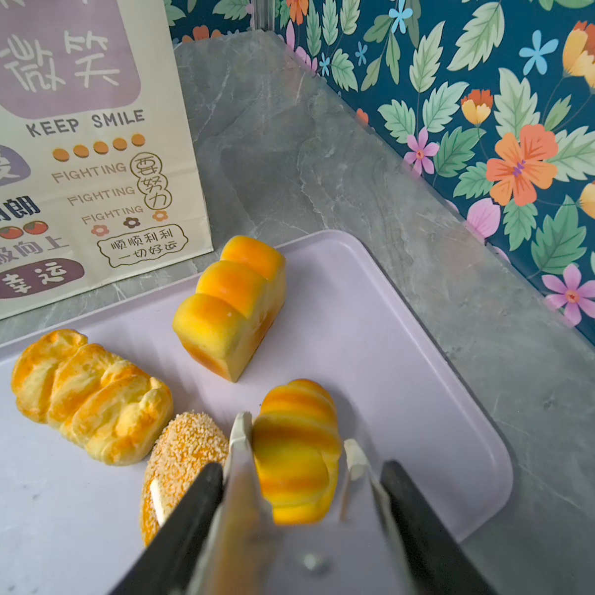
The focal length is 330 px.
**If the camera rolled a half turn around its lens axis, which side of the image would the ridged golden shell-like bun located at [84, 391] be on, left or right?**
right

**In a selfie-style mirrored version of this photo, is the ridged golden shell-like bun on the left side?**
no

